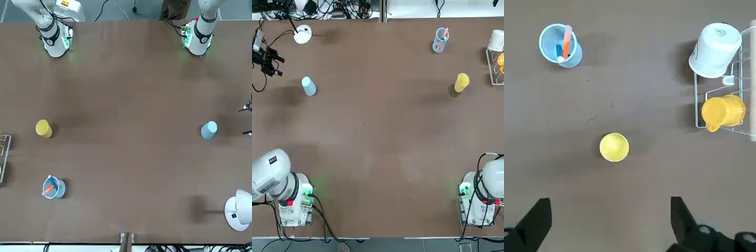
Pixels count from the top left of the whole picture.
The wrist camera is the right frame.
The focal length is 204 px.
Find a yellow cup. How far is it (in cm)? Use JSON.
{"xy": [613, 147], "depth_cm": 59.5}
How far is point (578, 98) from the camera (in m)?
0.592
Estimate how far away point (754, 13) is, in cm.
55.6
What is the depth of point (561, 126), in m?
0.605
